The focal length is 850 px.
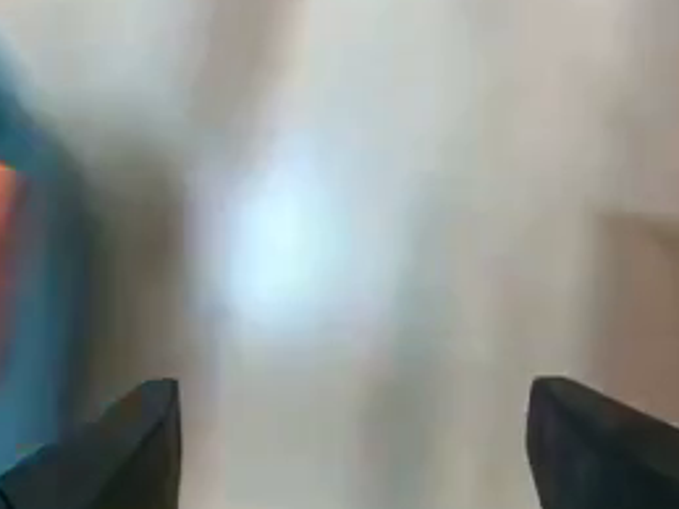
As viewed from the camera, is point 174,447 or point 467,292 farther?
point 467,292

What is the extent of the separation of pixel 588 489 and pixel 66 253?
0.456ft

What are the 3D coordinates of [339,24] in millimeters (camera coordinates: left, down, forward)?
(1, -64, 240)

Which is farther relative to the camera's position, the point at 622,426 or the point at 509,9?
the point at 509,9

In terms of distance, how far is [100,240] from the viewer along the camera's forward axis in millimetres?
240

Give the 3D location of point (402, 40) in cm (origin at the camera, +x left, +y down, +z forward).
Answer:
(-1.7, -5.9, 23.9)

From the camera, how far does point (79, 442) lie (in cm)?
8.3

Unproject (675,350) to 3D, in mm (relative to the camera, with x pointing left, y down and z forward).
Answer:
(-88, 26, 232)

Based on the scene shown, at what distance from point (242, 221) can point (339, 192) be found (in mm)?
28

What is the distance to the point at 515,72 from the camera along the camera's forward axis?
0.237 meters

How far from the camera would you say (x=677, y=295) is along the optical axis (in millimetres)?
232

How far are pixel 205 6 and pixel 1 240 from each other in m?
0.088

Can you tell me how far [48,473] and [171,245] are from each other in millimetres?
167

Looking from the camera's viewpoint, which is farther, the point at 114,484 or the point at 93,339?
the point at 93,339

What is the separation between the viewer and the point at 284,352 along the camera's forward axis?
0.777ft

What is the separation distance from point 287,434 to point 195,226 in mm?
64

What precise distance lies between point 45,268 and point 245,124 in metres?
0.084

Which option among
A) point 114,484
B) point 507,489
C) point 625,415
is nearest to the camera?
point 114,484

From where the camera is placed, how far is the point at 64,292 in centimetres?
19.7

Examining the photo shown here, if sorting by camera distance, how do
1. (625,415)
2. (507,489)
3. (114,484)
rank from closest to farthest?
(114,484) < (625,415) < (507,489)

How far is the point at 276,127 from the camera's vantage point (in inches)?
9.43

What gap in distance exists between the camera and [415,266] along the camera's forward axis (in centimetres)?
23.6

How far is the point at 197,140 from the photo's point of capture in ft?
0.789
